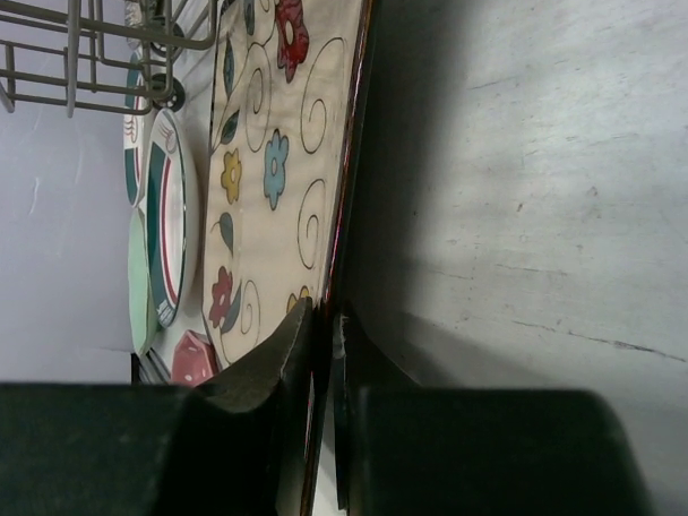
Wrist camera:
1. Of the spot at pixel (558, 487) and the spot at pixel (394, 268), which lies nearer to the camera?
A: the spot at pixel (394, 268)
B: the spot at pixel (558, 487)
B
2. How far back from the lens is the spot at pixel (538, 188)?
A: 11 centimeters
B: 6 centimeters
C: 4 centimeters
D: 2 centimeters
A
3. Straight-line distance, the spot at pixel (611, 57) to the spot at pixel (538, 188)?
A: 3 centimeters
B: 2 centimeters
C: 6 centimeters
A
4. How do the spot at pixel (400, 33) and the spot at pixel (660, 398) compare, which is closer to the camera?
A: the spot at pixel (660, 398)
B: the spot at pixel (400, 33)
A
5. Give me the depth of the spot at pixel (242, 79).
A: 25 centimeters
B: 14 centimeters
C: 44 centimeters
A
